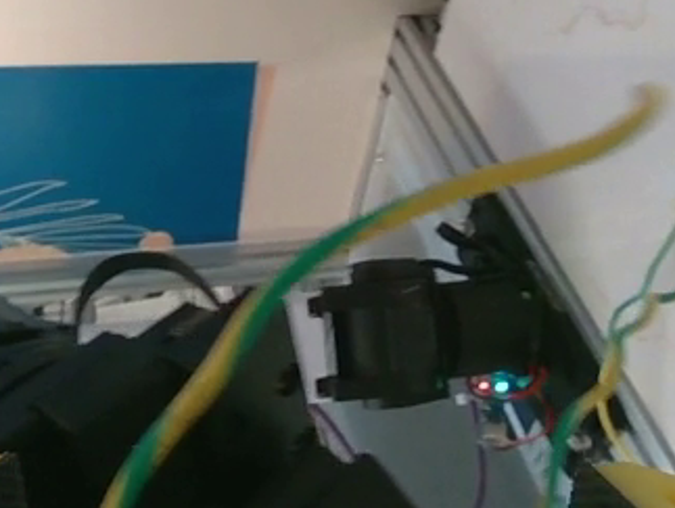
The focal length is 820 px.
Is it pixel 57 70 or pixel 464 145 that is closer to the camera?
pixel 464 145

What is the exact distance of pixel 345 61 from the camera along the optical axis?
29.21 inches

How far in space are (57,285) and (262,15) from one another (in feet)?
1.030

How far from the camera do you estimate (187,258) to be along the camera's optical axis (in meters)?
0.832

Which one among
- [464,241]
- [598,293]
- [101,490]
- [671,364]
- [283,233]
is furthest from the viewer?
[283,233]

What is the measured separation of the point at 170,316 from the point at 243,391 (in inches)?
0.87

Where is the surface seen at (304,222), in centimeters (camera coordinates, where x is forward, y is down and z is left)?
(88.4, -3.5, 3.7)

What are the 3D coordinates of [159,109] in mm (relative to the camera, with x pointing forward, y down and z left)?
(725, -130, 160)

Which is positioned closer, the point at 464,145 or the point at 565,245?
the point at 565,245

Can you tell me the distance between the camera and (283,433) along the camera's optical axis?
154mm

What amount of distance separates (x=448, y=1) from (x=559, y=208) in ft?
0.763

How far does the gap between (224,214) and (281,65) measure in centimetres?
18.6

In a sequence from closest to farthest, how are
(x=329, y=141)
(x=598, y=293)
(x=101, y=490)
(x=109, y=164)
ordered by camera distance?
1. (x=101, y=490)
2. (x=598, y=293)
3. (x=109, y=164)
4. (x=329, y=141)

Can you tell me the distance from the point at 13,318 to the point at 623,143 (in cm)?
34.6

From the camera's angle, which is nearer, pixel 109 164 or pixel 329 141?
pixel 109 164

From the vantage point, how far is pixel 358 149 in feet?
2.713

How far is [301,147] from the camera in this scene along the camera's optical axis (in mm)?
804

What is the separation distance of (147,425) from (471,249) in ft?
1.530

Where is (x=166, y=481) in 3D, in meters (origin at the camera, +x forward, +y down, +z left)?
(0.137, 0.038, 0.029)

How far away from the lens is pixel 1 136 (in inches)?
27.66

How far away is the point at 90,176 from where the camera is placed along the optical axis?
760 millimetres

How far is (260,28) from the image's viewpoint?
69.0 cm

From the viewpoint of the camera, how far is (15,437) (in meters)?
0.124
